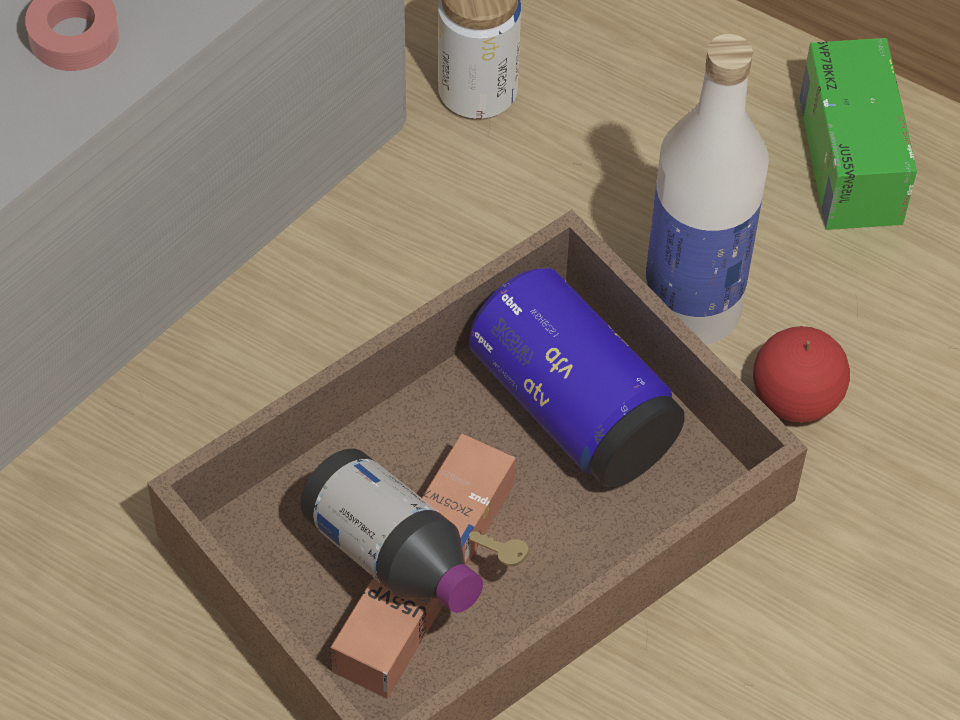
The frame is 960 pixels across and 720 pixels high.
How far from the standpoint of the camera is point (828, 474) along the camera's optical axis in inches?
74.26

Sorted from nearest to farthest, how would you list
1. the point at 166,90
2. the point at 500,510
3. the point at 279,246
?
the point at 166,90, the point at 500,510, the point at 279,246

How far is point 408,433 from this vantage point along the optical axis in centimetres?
189.6

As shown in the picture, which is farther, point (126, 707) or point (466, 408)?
point (466, 408)

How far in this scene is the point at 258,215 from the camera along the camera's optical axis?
76.76 inches

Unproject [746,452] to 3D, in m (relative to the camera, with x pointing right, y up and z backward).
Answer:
(0.192, -0.067, -1.869)

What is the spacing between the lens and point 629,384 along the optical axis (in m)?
1.821

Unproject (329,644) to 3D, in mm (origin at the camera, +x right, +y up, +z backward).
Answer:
(-105, -198, -1804)

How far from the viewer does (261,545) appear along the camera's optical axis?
6.052 feet

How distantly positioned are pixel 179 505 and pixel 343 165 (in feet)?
1.164

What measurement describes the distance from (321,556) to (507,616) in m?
0.140

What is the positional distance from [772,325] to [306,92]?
392 millimetres

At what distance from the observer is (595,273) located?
191.7cm

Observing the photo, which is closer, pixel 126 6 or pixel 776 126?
pixel 126 6

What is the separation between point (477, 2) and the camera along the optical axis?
1959 millimetres

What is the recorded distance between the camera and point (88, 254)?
1790 millimetres

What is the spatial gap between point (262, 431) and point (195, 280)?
16.9 cm
